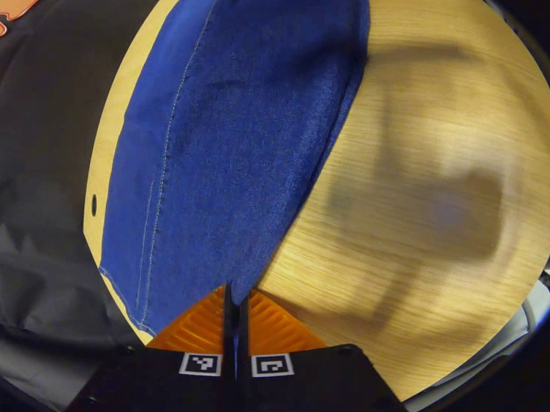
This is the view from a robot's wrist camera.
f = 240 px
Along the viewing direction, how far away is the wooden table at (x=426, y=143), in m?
0.081 metres
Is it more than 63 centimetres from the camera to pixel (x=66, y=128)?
no
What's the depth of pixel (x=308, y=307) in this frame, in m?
0.116 metres
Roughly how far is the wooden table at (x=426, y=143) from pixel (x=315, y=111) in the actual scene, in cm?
5.6 centimetres
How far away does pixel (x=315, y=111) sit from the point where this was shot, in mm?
106 millimetres
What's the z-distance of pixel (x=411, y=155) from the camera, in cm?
8.6 centimetres
